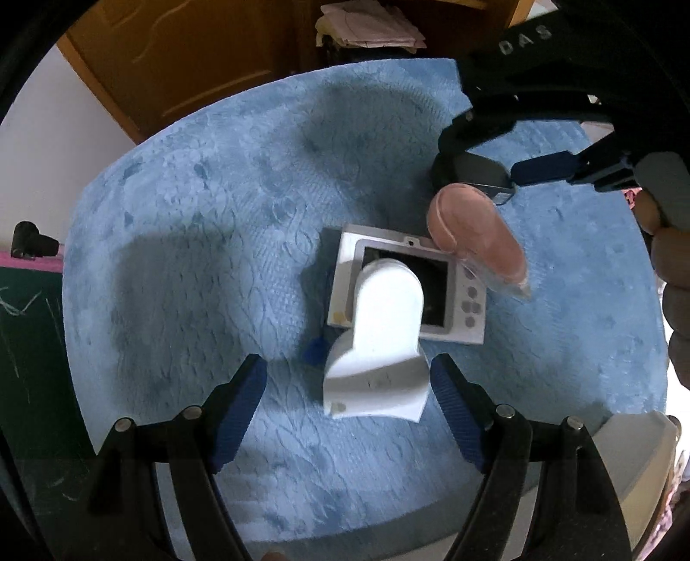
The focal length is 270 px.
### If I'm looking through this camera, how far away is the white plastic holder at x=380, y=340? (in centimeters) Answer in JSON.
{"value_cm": 11.2}

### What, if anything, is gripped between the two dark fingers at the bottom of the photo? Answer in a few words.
Nothing appears to be gripped

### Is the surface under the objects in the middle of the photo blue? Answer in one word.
Yes

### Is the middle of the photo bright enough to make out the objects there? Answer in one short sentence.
Yes, the middle is lit well enough to make out the objects, though there are some soft shadows.

